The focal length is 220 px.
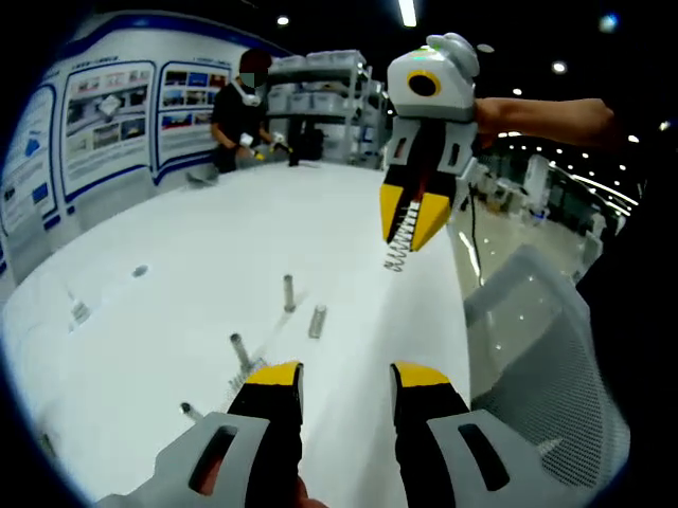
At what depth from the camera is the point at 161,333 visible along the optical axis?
22.5cm

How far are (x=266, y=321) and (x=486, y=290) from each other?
359 mm

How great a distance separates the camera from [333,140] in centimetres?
219.1

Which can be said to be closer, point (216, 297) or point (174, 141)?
point (216, 297)

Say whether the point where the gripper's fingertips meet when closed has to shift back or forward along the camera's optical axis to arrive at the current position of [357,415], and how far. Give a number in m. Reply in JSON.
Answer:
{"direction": "forward", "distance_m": 0.075}

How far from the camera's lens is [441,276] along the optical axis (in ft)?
1.425

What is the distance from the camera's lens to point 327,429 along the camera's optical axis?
175 millimetres

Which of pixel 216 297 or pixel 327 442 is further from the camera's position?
pixel 216 297

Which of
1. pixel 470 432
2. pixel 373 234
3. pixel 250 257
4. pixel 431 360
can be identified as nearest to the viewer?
pixel 470 432

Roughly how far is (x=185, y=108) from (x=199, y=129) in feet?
1.064

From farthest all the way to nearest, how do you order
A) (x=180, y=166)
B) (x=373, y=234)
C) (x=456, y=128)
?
(x=180, y=166), (x=373, y=234), (x=456, y=128)

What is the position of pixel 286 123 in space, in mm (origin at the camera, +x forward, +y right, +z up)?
(3123, -916, 2230)

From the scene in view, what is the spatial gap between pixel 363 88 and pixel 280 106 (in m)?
1.065

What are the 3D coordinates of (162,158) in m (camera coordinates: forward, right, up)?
(1.456, -1.701, 0.958)

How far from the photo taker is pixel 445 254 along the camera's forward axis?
524mm

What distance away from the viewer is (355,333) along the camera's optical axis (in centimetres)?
29.1

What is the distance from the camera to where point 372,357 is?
0.852 feet

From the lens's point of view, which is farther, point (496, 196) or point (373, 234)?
point (496, 196)

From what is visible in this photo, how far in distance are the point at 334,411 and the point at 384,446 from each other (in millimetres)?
64

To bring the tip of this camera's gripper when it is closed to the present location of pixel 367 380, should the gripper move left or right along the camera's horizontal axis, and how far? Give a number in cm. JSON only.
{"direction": "right", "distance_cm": 2.4}

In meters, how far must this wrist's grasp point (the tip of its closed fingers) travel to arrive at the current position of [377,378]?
0.147

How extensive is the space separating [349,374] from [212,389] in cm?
15.8

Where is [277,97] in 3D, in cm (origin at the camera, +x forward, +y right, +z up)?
(211.6, -78.8, 194.5)

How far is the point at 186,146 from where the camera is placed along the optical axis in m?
1.677

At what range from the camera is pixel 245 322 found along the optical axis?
0.280 meters

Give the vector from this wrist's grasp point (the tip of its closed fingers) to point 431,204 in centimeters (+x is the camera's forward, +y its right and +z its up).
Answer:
(4.0, 6.3, 9.9)

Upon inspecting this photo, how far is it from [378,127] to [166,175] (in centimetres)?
289.6
